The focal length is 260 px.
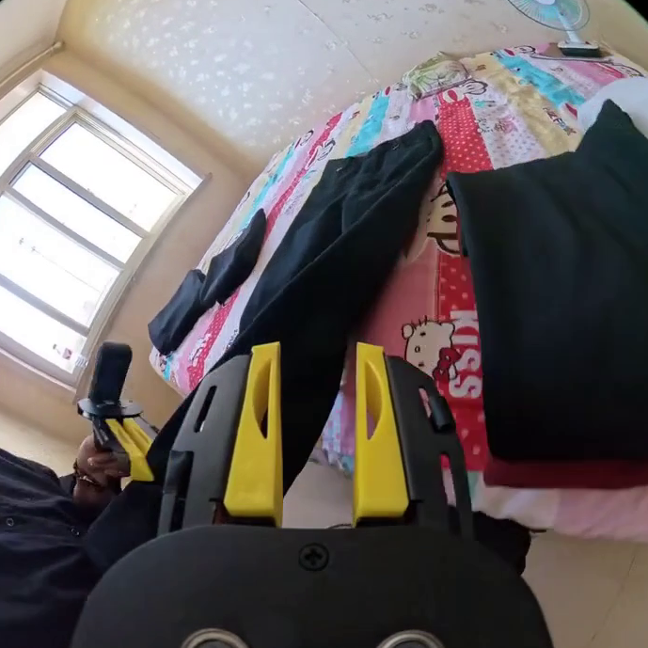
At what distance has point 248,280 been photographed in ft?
2.378

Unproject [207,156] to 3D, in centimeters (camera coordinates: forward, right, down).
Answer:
(177.5, -90.4, -135.9)

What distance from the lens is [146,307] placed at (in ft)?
4.946

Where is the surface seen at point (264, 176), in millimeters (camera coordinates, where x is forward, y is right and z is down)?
(1505, -359, -930)

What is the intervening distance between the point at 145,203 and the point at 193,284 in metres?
1.383

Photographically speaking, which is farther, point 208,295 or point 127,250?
point 127,250

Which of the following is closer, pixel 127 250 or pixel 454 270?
pixel 454 270

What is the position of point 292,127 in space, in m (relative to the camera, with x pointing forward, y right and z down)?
(1.500, -0.192, -1.312)

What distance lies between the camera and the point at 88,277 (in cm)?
138.8

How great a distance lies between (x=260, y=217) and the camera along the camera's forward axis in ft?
3.086

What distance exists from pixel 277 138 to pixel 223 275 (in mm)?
1439

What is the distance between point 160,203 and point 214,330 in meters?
1.787

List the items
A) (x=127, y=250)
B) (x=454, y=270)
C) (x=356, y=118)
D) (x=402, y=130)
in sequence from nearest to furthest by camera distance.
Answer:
(x=454, y=270)
(x=402, y=130)
(x=356, y=118)
(x=127, y=250)

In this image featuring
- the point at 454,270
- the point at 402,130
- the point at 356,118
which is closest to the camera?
the point at 454,270

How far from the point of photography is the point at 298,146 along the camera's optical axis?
1.415 metres

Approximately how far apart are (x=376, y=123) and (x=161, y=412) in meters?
1.982

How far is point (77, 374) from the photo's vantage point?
117.5 cm

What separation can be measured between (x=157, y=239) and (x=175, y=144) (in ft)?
2.700

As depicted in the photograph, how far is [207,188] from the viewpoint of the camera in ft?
5.838

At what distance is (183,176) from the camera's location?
5.801ft

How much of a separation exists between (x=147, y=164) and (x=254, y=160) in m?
0.882

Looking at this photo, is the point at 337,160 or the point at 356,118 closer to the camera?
the point at 337,160

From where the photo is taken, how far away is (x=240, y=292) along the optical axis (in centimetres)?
72.0
